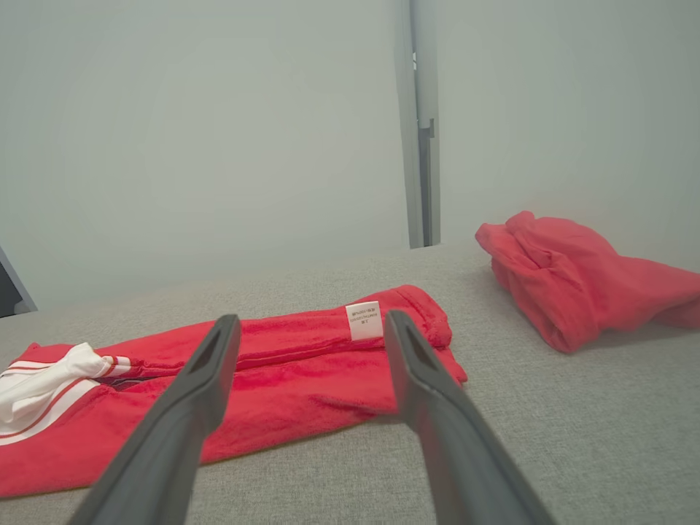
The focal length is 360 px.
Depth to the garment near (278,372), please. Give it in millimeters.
269
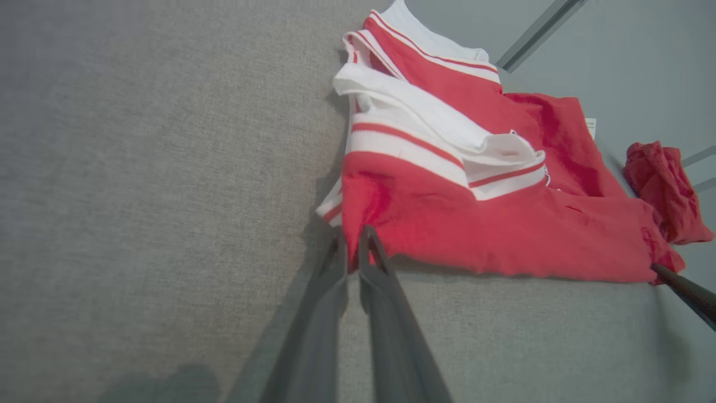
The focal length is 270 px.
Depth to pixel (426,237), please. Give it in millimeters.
125
